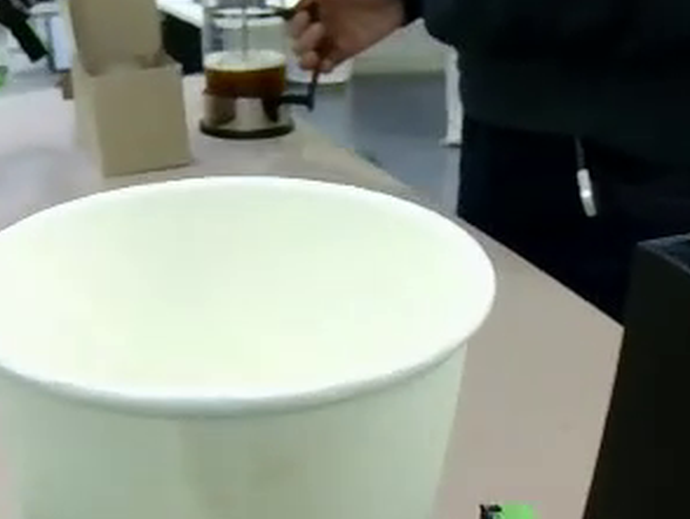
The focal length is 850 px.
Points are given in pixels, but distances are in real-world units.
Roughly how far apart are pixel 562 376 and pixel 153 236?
30.9cm

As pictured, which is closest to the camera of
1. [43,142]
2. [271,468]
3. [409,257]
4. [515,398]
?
[271,468]

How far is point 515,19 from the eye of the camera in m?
0.569

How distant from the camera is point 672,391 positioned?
20.5 centimetres

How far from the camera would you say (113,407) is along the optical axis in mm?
103

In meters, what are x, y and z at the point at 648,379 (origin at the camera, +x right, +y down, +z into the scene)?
(0.080, 0.030, 0.213)

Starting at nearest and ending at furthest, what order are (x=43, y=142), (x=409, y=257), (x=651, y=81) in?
(x=409, y=257) < (x=651, y=81) < (x=43, y=142)

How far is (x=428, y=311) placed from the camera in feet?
0.520

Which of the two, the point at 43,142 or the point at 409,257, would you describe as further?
the point at 43,142

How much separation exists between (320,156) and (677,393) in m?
0.616

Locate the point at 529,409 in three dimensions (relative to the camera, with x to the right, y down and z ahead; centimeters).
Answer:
(9.0, 7.0, 40.2)

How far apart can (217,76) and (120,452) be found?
30.65 inches

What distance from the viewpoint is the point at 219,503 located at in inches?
4.33

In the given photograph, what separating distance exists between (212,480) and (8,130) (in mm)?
883

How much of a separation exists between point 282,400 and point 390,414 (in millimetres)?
18

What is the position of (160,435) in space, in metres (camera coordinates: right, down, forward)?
(-0.023, 0.022, 0.105)

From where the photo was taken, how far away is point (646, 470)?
21.6 cm

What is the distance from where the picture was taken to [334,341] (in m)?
0.178

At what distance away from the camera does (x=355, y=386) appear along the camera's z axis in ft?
0.355

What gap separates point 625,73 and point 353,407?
1.610 ft

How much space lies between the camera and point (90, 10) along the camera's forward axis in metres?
0.758

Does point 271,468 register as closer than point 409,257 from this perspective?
Yes
